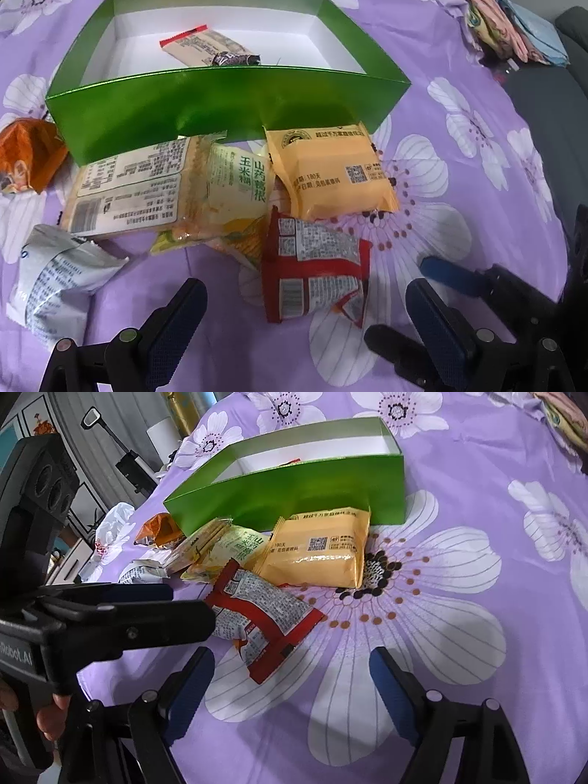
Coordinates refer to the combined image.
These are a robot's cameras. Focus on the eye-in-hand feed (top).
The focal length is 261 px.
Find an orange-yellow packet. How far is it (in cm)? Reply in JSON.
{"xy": [330, 172], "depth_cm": 17.0}
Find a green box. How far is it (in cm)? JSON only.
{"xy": [225, 108], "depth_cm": 15.5}
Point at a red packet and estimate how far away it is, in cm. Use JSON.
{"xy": [313, 271], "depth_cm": 13.7}
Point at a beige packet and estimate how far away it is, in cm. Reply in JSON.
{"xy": [127, 188], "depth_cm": 11.4}
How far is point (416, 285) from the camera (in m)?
0.10
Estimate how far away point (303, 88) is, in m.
0.16
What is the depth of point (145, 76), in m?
0.11
